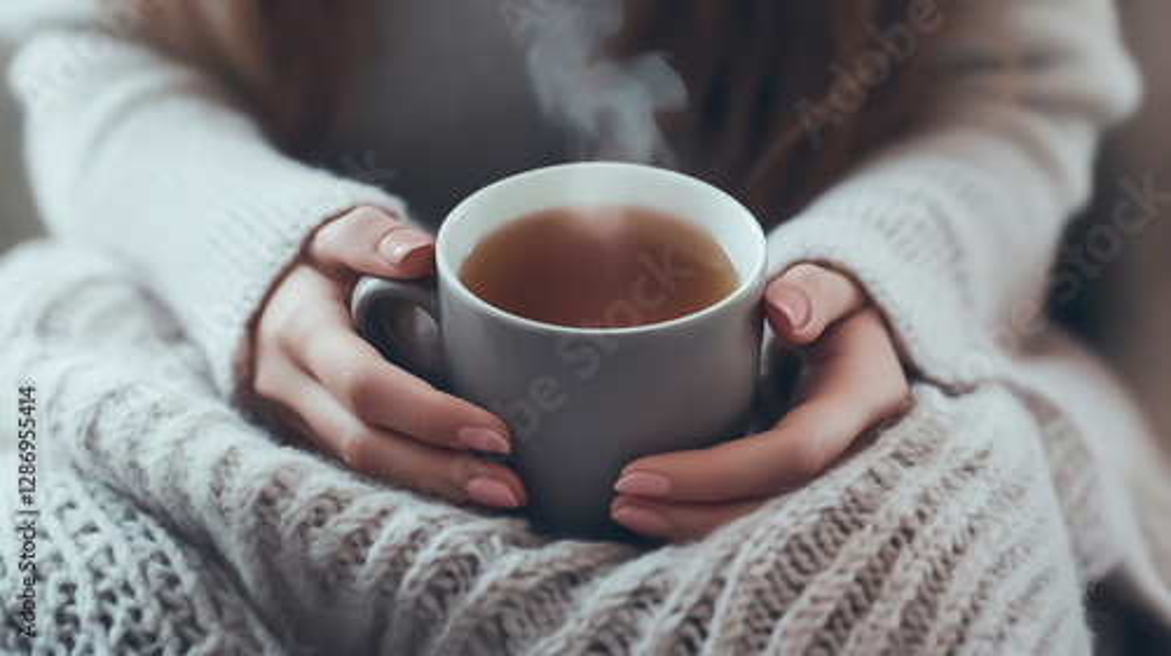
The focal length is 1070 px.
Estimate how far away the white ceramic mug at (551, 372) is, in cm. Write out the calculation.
Endpoints: (483, 409), (739, 203)
Physical span ≈ 10.4 cm
Span in pixels = √((739 - 483)² + (409 - 203)²) = 329 px
Distance from the camera = focal length · physical span / span in pixels = 1070 · 10.4 / 329 = 33.8 cm
